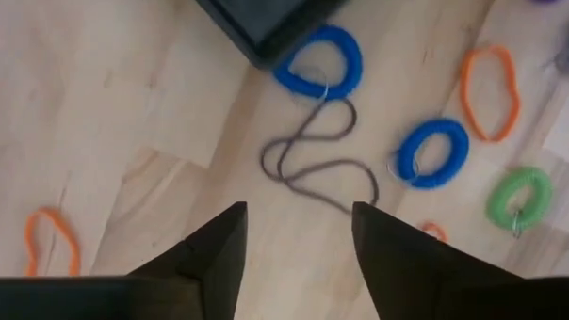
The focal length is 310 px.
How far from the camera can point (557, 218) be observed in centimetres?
25.8

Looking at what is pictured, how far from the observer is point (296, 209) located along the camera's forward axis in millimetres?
211

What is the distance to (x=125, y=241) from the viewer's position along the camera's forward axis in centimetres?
19.3

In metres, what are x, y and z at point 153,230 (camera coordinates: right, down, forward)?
(-0.085, 0.045, 0.195)

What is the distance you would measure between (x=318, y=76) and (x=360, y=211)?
120 millimetres

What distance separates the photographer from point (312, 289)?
225mm

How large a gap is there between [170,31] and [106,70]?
0.043 metres

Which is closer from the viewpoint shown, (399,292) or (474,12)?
(399,292)

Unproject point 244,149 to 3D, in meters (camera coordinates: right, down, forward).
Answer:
(-0.026, -0.007, 0.197)

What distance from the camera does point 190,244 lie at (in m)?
0.071

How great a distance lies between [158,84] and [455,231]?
0.784 ft

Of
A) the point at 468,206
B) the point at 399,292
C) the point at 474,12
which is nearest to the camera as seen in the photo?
the point at 399,292

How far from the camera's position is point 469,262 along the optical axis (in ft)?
0.217

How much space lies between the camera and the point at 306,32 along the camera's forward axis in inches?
7.44

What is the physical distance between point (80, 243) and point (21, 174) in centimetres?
5.3

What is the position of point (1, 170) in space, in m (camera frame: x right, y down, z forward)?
(-0.165, 0.006, 0.172)

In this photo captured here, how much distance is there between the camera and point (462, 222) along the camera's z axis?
0.240 metres

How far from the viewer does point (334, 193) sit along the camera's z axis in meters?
0.215

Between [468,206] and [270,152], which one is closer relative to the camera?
[270,152]

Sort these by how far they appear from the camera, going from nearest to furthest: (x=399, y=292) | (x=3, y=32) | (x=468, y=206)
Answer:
(x=399, y=292) → (x=3, y=32) → (x=468, y=206)

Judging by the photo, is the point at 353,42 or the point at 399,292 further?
the point at 353,42

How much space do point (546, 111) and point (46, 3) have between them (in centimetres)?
34.2
